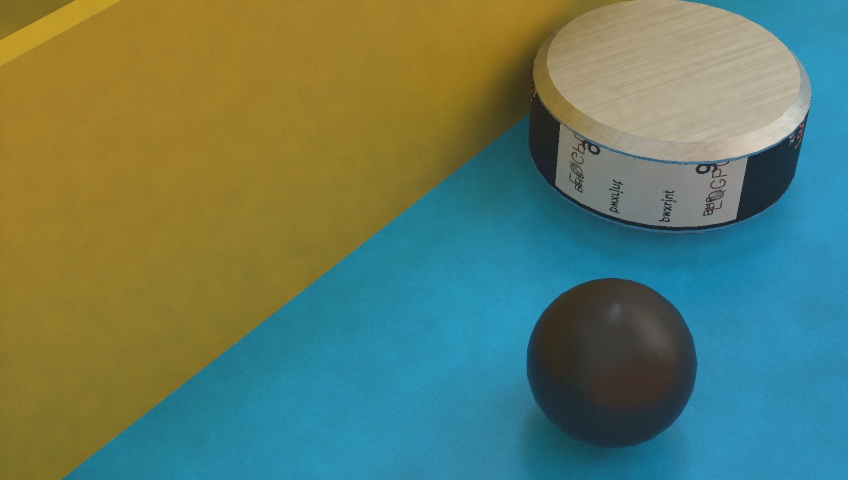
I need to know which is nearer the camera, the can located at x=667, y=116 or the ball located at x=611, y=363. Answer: the ball
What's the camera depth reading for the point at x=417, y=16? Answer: 15.7 inches
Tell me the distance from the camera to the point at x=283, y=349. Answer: 15.5 inches
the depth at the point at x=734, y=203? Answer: 16.6 inches
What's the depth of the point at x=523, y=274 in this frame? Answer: 16.5 inches
